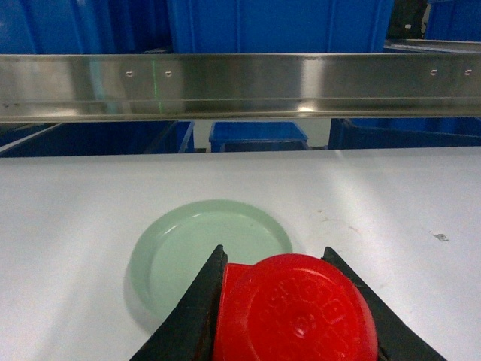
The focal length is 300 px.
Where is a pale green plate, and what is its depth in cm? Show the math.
Pixel: (206, 240)
Endpoints: (124, 292), (264, 212)
Size in pixels = sqrt((264 - 124)**2 + (292 - 212)**2) = 161 px
True size ~ 18.7 cm
Distance from the camera = focal length * true size / size in pixels = 300 * 18.7 / 161 = 34.8 cm
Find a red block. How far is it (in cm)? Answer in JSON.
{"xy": [294, 313], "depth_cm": 6.3}
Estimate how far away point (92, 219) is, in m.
0.412
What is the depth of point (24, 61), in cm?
41.7
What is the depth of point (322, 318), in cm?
6.5
